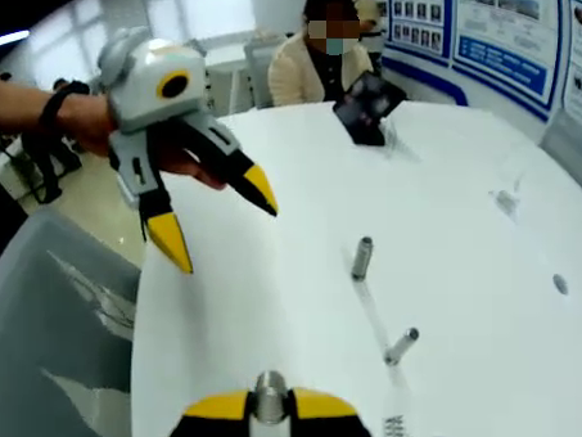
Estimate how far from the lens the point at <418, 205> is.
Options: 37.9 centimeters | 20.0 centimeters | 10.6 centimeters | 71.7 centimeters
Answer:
37.9 centimeters
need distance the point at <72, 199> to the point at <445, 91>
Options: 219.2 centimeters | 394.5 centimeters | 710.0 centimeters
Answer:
394.5 centimeters
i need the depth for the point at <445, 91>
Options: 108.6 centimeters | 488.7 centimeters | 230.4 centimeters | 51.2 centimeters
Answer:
230.4 centimeters
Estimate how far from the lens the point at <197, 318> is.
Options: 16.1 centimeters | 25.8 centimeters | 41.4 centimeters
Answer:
25.8 centimeters
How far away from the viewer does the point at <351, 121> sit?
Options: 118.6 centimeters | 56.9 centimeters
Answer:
56.9 centimeters
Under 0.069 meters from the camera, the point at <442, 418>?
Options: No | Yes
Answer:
No
